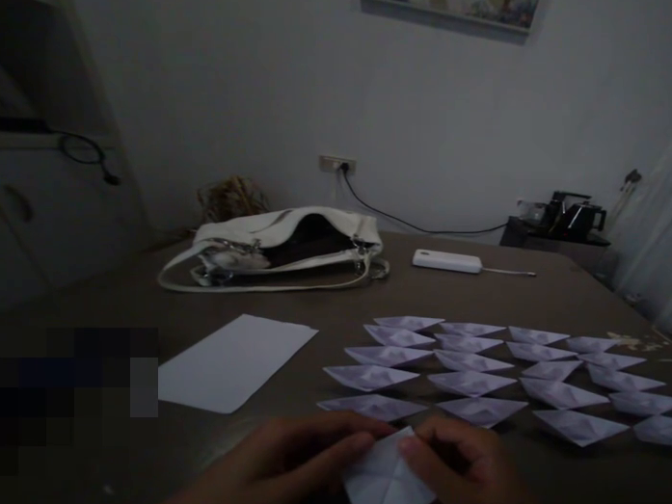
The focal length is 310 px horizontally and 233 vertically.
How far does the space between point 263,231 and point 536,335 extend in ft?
1.680

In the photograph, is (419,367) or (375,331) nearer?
(419,367)

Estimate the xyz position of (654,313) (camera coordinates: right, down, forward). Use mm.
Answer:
(1211, 308, 854)

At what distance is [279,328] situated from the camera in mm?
417

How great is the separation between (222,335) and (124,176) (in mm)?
1184

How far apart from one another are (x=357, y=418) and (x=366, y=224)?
1.604 ft

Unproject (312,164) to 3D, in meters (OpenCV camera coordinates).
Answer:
(-0.074, -0.487, 1.465)

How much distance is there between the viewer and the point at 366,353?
343 millimetres

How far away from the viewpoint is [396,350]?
339mm

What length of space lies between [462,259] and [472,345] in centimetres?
32.6

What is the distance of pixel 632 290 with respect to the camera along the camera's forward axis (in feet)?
3.309

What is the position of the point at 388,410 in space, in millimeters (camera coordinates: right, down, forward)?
(44, 190, 262)

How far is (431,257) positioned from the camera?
2.066ft

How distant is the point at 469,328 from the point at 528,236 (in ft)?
3.210

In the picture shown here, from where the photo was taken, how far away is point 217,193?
1.457 m

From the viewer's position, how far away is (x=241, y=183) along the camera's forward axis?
1.415 meters

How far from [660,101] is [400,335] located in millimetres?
1719

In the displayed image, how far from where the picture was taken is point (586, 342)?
328mm

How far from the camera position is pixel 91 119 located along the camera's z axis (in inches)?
49.58
